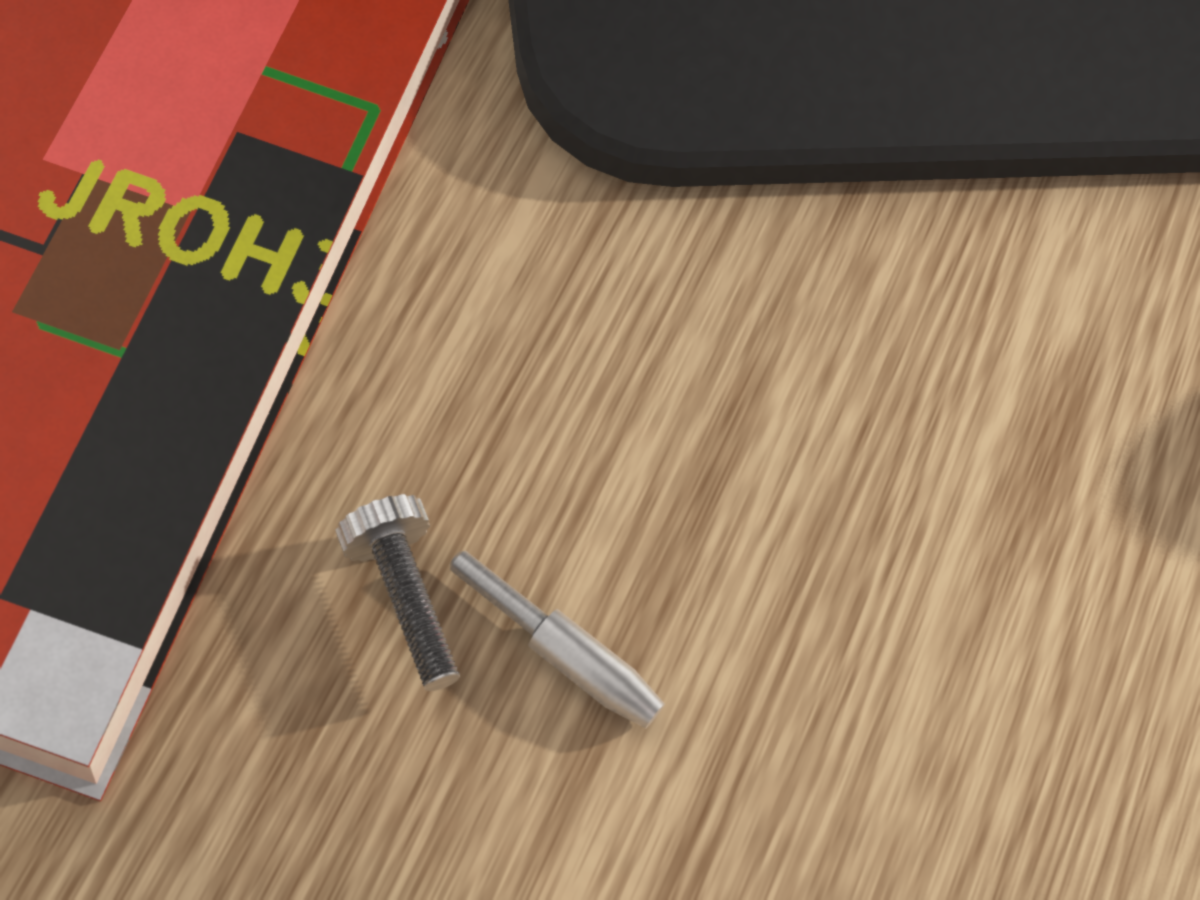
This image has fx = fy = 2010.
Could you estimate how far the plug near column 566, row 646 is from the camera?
Roughly 31 cm.
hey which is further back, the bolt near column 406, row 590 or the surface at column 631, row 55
The surface at column 631, row 55, by depth.
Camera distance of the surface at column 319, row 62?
Depth: 34 cm.
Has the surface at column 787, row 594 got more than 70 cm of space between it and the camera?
No.
